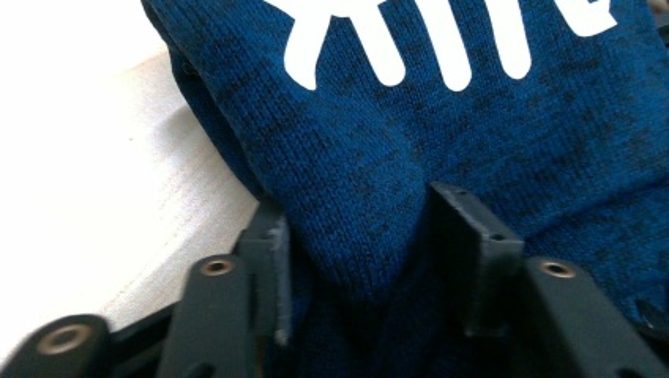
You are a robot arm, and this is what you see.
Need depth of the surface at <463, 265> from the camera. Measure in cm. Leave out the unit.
7.8
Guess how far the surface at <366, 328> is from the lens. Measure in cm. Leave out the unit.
8.5
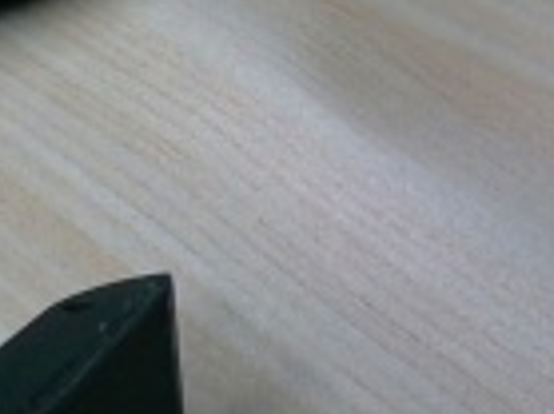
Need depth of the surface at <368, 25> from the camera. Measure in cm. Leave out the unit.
13.5
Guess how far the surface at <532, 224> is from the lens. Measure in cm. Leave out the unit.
11.3
